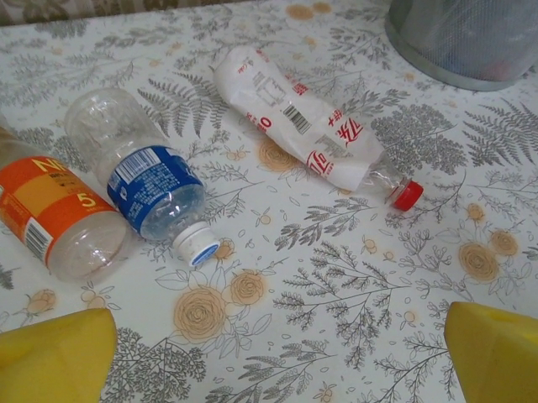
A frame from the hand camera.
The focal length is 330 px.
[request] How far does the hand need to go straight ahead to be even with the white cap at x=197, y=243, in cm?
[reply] 13.2 centimetres
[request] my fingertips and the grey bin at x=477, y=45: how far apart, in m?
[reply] 0.442 metres
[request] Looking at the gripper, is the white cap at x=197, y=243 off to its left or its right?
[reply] left
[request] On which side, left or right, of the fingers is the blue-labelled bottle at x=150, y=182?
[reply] left
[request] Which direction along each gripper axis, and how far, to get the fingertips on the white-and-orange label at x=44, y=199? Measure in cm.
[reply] left: 15.5 centimetres, then down: 2.1 centimetres, then forward: 12.6 centimetres
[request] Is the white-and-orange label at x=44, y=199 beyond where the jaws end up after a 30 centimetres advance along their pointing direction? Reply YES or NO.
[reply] NO
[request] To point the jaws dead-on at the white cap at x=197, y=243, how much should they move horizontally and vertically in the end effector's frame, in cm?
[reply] left: 5.7 centimetres, then down: 6.0 centimetres
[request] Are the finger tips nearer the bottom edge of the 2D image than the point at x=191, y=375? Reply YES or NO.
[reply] NO
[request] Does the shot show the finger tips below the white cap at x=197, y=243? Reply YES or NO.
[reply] YES
